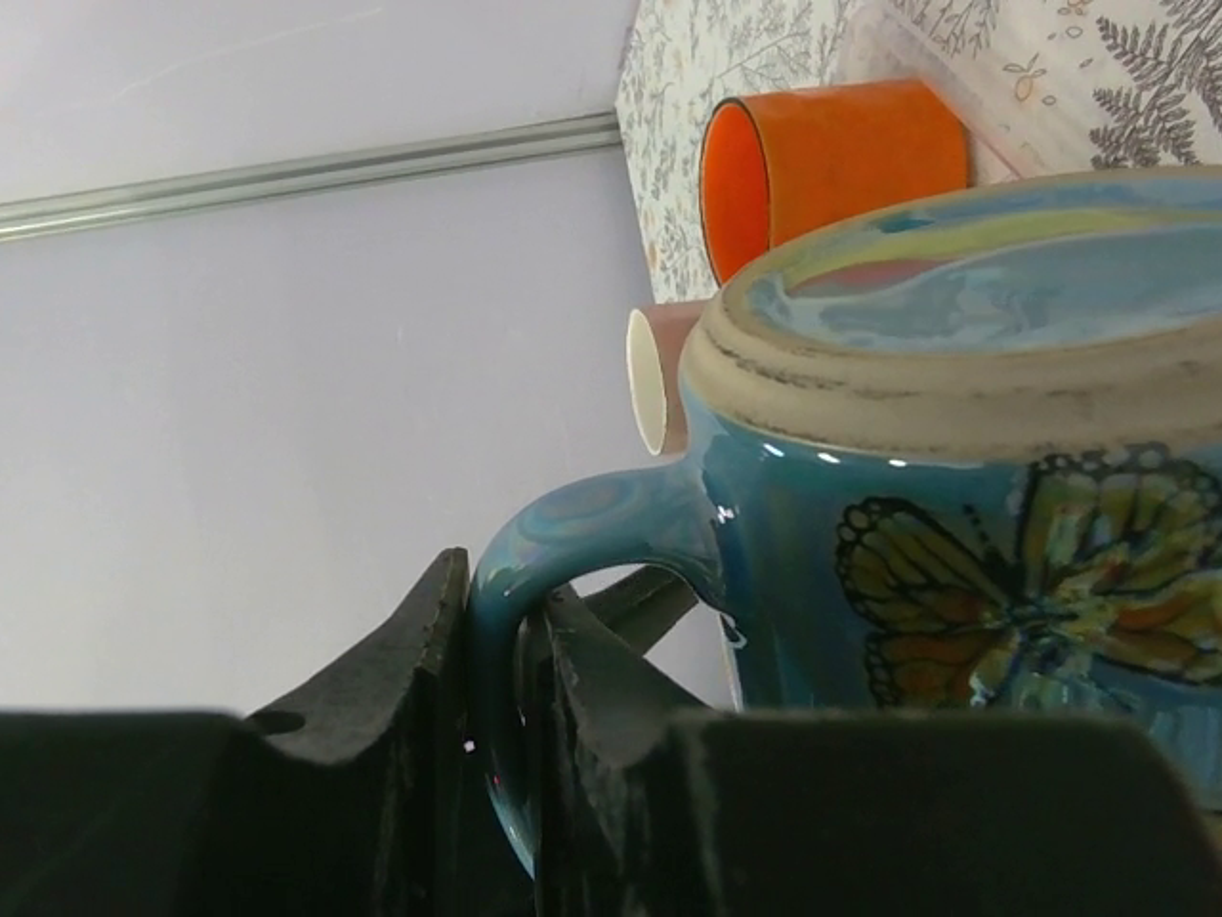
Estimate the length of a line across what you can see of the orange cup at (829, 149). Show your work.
Physical size ≈ 10.7 cm
Edge pixels: (700, 200), (944, 105)
Apparent size = √((944 - 700)² + (200 - 105)²) = 262 px
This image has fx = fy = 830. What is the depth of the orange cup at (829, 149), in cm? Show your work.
Distance = focal length · physical size / apparent size = 830 · 10.7 / 262 = 33.9 cm
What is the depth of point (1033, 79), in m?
0.29
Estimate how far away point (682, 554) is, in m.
0.12
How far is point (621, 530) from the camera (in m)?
0.12
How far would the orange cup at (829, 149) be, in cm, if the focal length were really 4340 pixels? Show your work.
Distance = focal length · physical size / apparent size = 4340 · 10.7 / 262 = 177.2 cm
